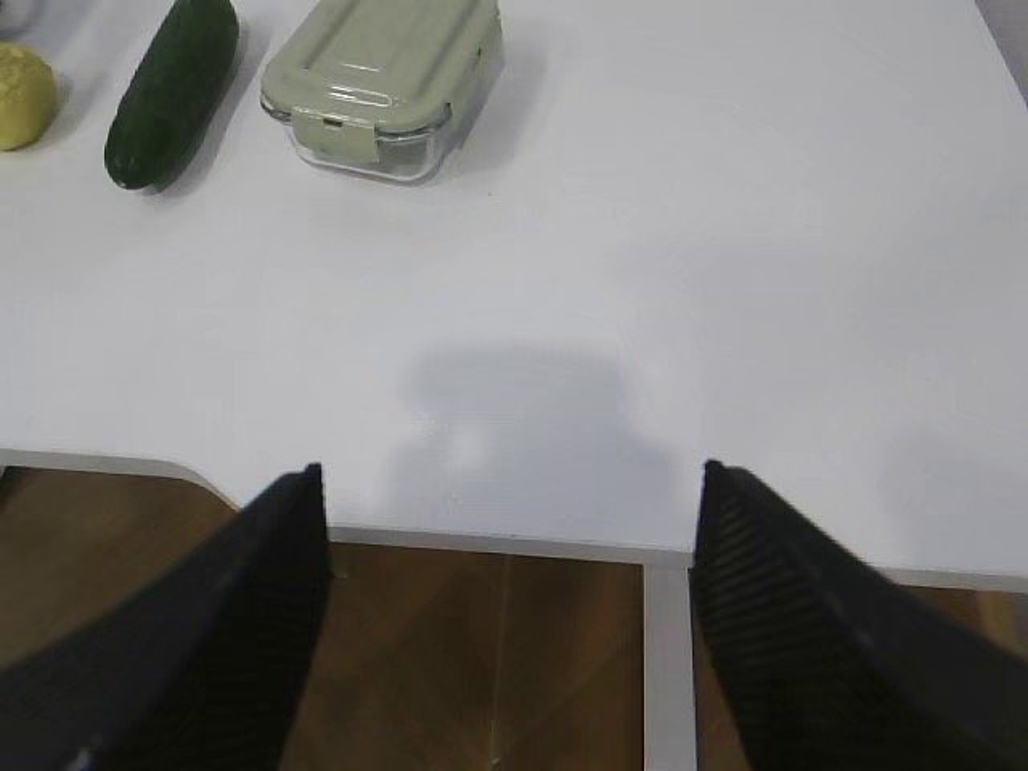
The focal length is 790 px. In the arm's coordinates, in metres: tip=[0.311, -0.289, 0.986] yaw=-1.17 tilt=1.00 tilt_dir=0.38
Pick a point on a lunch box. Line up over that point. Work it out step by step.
Lunch box: at (383, 82)
Where the gripper would land: (489, 720)
Offset right in the picture: about -0.053 m
Offset up in the picture: about 0.294 m
Picture right, in the arm's axes = (cos(yaw), sin(yaw)) = (cos(-1.17), sin(-1.17)) = (0.390, -0.921)
Picture up, in the arm's axes = (-sin(yaw), cos(yaw)) = (0.921, 0.390)
Move = offset right * picture right + offset up * picture up = -0.053 * (0.390, -0.921) + 0.294 * (0.921, 0.390) = (0.250, 0.163) m
Goal = tip + move = (0.311, -0.289) + (0.250, 0.163) = (0.561, -0.126) m
Length of the move = sqrt(0.250^2 + 0.163^2) = 0.298 m
Lined up before moving (within 0.02 m)? 0.298 >= 0.02, so no
